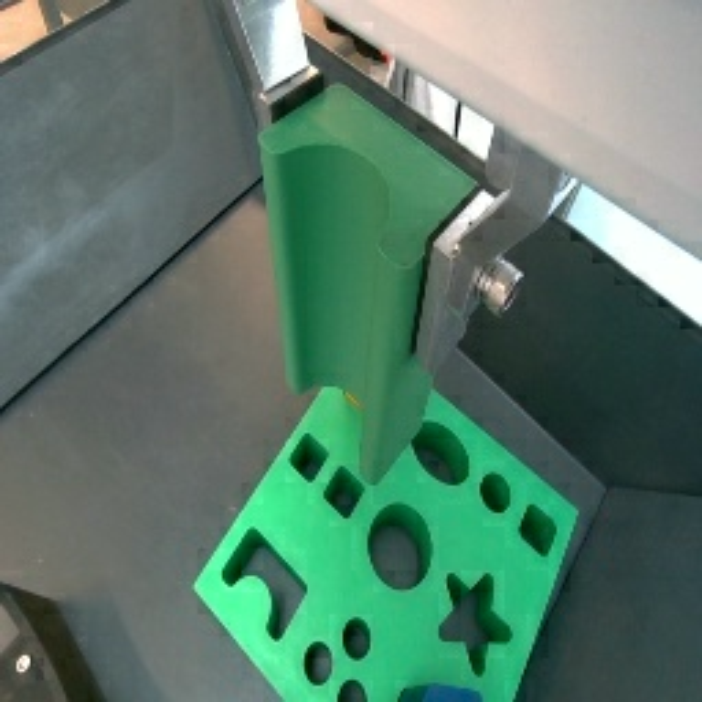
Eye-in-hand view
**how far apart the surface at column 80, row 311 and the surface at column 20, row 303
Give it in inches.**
2.2 in

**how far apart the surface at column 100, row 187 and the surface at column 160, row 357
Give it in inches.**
6.4 in

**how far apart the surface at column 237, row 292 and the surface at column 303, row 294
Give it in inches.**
14.2 in

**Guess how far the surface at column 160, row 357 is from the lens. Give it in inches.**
18.7 in

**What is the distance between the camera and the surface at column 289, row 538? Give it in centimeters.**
35.2 cm

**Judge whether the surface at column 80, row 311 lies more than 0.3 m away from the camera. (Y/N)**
Y

